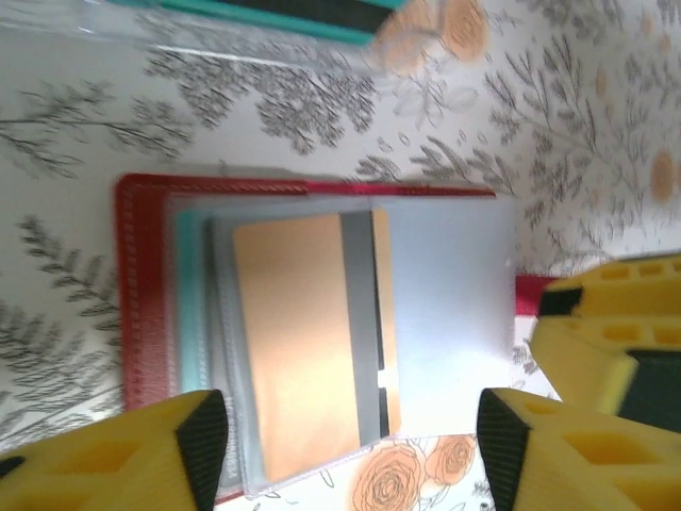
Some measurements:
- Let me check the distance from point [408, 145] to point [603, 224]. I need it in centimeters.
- 16.8 centimeters
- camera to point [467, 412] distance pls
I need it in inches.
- 7.4 inches
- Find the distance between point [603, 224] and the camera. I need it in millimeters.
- 260 millimeters
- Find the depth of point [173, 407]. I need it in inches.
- 3.2 inches
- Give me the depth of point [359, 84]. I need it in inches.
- 6.1 inches
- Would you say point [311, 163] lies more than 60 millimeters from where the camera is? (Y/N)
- Y
